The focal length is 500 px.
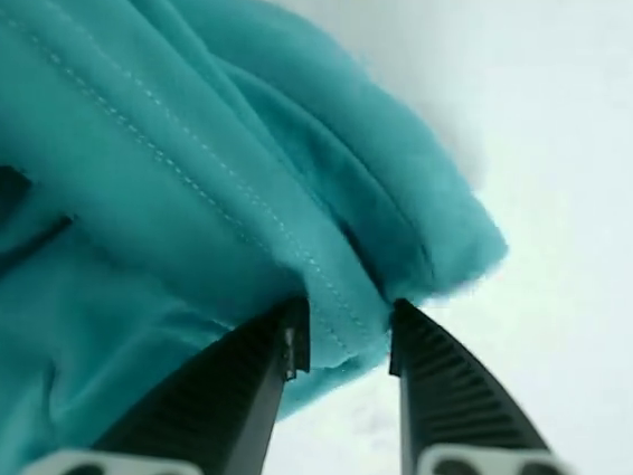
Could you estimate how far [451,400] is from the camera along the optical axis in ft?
0.30

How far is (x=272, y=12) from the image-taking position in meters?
0.10

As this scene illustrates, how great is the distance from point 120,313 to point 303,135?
6.5cm

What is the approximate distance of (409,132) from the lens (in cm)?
11.1

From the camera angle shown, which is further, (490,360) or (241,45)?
(490,360)

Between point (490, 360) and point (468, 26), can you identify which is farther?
point (490, 360)

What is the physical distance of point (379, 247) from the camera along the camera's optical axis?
0.401 feet

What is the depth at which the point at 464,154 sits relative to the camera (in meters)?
0.12

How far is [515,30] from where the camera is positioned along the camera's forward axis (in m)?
0.11

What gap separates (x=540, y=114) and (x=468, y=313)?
53 millimetres

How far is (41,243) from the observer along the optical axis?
0.406 ft

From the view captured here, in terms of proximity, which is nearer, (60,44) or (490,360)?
(60,44)

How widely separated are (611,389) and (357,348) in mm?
74

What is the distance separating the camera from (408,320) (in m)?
0.12

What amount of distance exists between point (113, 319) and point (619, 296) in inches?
5.10

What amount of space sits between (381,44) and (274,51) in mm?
23

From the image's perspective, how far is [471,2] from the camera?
104mm

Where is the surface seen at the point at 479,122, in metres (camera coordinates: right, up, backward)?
(0.037, 0.026, -0.113)

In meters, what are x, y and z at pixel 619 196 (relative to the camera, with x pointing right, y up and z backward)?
(0.072, 0.010, -0.118)

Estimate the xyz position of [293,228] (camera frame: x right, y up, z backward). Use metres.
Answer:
(-0.005, 0.002, -0.116)

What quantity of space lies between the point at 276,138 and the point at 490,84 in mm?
48
